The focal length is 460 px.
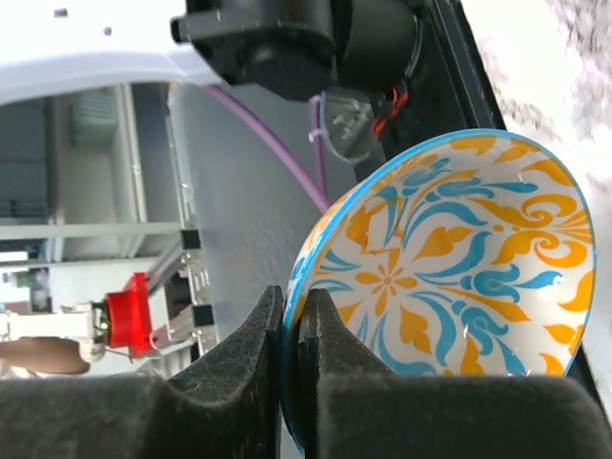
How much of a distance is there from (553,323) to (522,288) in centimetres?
1.8

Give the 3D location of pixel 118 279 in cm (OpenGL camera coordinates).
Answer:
(-85.9, -23.0, -210.7)

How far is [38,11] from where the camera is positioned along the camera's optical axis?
0.23 m

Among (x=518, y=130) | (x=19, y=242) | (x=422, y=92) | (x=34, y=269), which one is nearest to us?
(x=518, y=130)

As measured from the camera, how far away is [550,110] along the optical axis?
0.23m

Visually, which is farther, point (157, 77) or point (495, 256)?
point (157, 77)

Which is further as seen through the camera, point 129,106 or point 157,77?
point 129,106

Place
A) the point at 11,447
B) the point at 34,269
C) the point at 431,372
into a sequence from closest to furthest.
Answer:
the point at 11,447 → the point at 431,372 → the point at 34,269

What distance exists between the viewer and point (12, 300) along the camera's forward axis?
6.800 ft

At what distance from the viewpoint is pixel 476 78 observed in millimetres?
263

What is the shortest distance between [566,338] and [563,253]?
0.112 ft

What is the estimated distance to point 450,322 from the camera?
0.603ft

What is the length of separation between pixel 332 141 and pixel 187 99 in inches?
16.04

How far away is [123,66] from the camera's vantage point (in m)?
0.25

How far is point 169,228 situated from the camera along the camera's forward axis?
6.377 feet

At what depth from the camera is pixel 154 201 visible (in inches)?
82.47

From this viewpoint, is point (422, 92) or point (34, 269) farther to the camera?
point (34, 269)

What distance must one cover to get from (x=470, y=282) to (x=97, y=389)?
0.17 metres

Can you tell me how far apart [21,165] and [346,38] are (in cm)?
174.2

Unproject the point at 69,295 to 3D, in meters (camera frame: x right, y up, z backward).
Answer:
(-1.031, -0.289, -2.003)

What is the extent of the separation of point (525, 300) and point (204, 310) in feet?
1.75

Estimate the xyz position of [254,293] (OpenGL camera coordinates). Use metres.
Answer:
(-0.060, -0.075, -0.534)

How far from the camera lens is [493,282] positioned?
0.18 m
